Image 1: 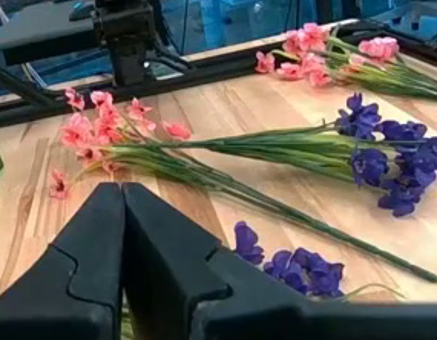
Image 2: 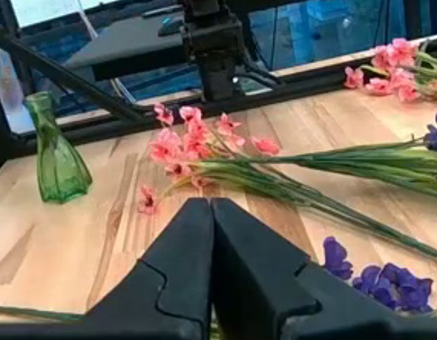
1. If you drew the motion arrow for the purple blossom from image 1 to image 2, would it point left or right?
Right.
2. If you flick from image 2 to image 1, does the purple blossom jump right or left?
Left.
